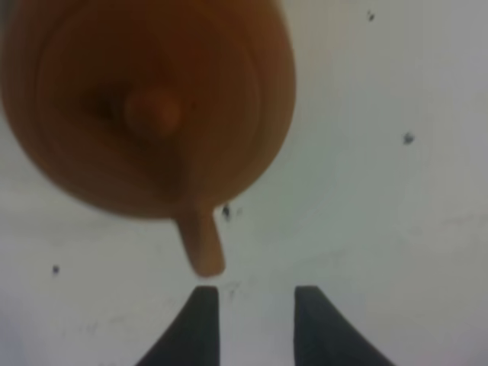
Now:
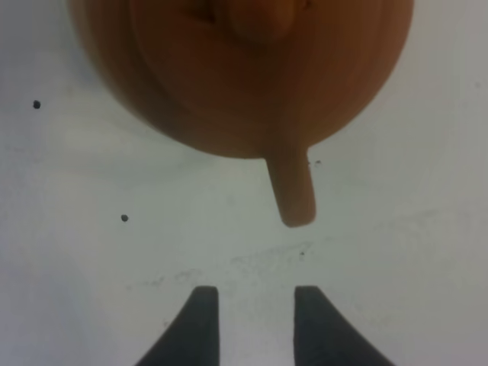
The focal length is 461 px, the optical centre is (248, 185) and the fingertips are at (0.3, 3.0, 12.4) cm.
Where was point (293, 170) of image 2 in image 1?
[198, 230]
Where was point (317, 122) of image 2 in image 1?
[216, 190]
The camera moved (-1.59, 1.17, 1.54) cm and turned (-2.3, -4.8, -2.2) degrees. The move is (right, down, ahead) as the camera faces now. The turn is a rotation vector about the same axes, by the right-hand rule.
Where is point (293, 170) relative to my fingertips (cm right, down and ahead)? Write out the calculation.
In image 1: (198, 230)
Lens distortion: small
Without the rotation = (198, 230) rotated by (2.3, 4.8, 2.2) degrees = (236, 210)
Shift in x = 236 − 293 = -57 px
Pixels from centre = 236 − 248 = -12 px
Depth = (focal length × move right − pixels from centre × move ahead) / shift = (461 × (-1.59) − (-12) × 1.54) / (-57) = (-732.99 − (-18.48)) / (-57) = -714.51 / (-57) = 12.5 cm
Right of the camera = (x − centre x) × depth / focal length = (293 − 248) × 12.5 / 461 = 1.2 cm
Down from the camera = (y − centre y) × depth / focal length = (170 − 185) × 12.5 / 461 = -0.4 cm
Offset = (right, down, depth) − fingertips = (1.2, -0.4, 12.5) − (0.3, 3.0, 12.4) = (0.9, -3.4, 0.1) cm
Between the fingers? no
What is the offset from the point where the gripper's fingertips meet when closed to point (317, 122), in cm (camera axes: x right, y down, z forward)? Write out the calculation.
In image 1: (216, 190)
Lens distortion: small
Without the rotation = (216, 190) rotated by (2.3, 4.8, 2.2) degrees = (255, 171)
Shift in x = 255 − 317 = -62 px
Pixels from centre = 255 − 248 = 7 px
Depth = (focal length × move right − pixels from centre × move ahead) / shift = (461 × (-1.59) − 7 × 1.54) / (-62) = (-732.99 − 10.78) / (-62) = -743.77 / (-62) = 12.0 cm
Right of the camera = (x − centre x) × depth / focal length = (317 − 248) × 12.0 / 461 = 1.8 cm
Down from the camera = (y − centre y) × depth / focal length = (122 − 185) × 12.0 / 461 = -1.6 cm
Offset = (right, down, depth) − fingertips = (1.8, -1.6, 12.0) − (0.3, 3.0, 12.4) = (1.5, -4.6, -0.4) cm
Between the fingers? no
